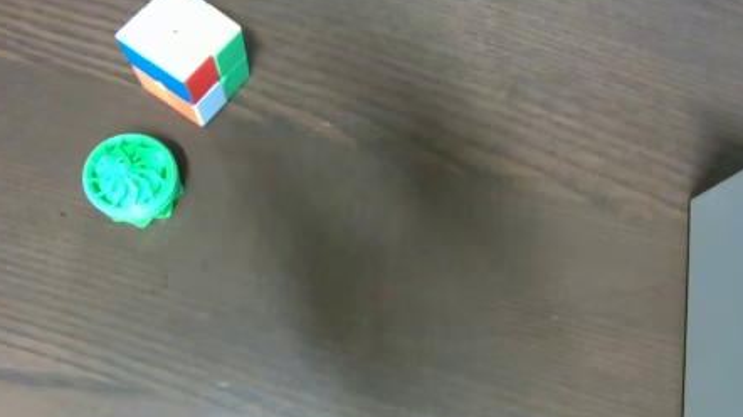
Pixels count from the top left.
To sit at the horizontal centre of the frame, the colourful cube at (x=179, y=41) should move right.
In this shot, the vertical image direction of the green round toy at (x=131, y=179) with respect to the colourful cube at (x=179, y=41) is down.
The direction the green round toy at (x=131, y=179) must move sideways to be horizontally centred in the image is right.
